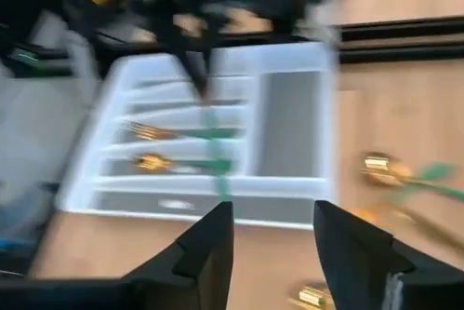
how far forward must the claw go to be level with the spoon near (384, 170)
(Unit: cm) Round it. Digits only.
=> 29
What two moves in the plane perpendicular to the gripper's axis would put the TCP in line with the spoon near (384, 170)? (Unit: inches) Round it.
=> 7 right and 4 down
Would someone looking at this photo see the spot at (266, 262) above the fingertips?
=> no
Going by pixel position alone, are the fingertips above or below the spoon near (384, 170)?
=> below
